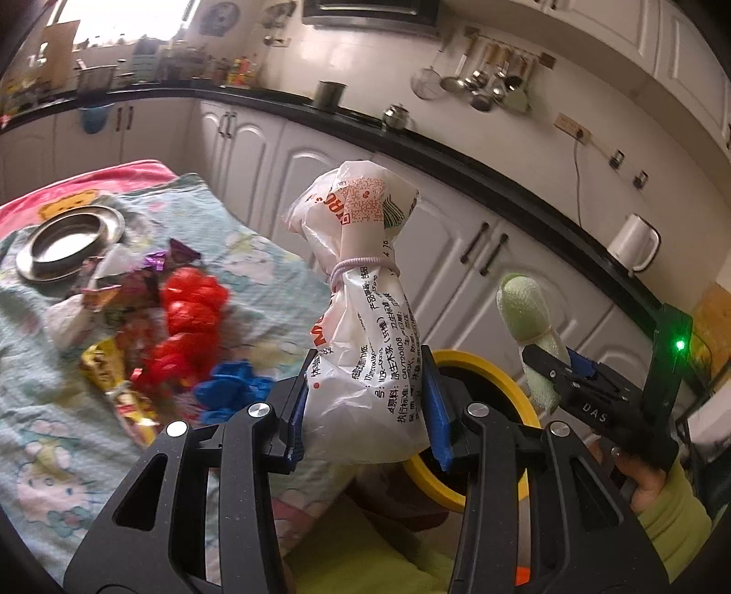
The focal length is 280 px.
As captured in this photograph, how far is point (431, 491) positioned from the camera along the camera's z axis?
0.814ft

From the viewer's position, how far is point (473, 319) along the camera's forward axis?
76.3cm

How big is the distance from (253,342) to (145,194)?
387mm

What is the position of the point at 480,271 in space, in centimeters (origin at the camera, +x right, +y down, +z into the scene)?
(30.6, -5.3, 70.4)

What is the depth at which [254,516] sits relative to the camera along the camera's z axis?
0.130 ft

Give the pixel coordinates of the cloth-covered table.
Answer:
(55, 433)

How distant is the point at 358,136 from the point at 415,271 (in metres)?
0.435

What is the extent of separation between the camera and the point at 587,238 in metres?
0.869

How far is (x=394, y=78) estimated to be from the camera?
1.095 metres

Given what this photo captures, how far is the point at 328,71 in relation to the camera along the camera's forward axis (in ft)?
4.076

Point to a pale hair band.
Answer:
[365, 262]

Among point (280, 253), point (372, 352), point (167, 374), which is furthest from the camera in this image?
point (280, 253)

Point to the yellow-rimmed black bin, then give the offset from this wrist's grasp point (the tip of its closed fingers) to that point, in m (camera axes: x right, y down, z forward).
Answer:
[484,370], offset (0.208, 0.104, 0.315)

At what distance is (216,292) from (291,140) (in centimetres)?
83.4

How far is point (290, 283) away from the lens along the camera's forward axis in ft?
1.181

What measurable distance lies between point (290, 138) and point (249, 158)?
0.259 metres

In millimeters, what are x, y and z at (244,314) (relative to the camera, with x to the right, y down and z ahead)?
(-133, 25, 289)

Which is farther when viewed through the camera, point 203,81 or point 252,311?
point 203,81

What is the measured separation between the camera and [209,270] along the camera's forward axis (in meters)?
0.323

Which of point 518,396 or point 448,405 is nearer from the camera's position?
point 448,405

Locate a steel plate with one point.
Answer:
[69,238]
